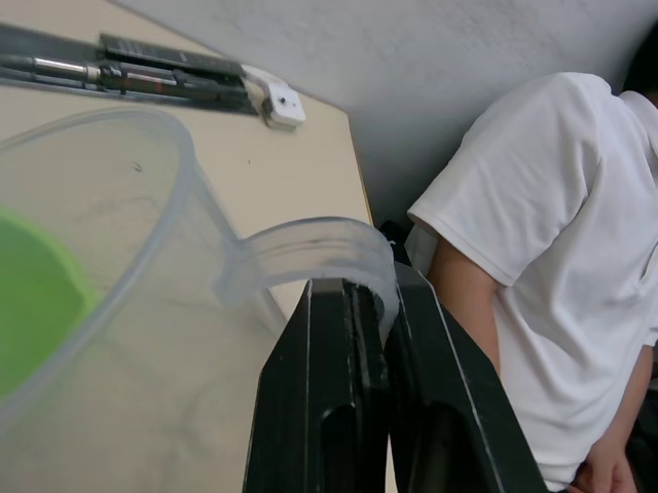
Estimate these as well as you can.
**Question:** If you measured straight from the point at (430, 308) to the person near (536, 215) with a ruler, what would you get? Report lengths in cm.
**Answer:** 49.3 cm.

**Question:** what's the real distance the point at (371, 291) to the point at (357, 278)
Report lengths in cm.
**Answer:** 0.3 cm.

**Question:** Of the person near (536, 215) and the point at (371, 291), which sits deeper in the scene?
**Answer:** The person near (536, 215).

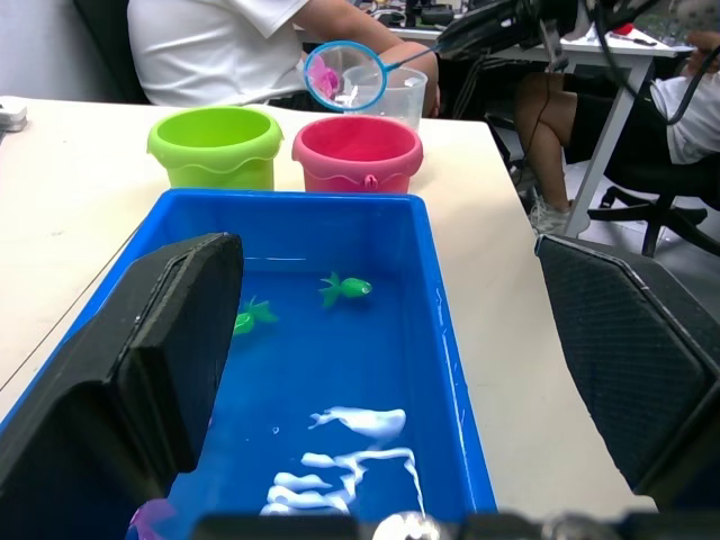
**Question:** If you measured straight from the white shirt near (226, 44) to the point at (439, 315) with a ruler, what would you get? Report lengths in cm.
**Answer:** 83.9 cm.

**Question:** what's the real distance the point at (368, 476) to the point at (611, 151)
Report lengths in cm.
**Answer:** 134.7 cm.

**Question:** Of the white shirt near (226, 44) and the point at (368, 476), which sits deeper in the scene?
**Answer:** The white shirt near (226, 44).

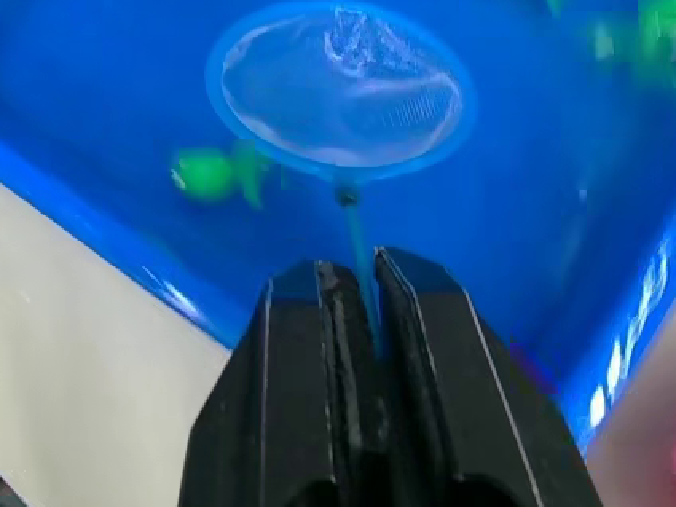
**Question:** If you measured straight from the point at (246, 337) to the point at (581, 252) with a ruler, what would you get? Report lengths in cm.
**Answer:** 14.4 cm.

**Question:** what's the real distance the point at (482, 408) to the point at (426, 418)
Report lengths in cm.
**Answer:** 0.5 cm.

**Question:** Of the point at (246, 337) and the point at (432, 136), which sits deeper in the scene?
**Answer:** The point at (432, 136).

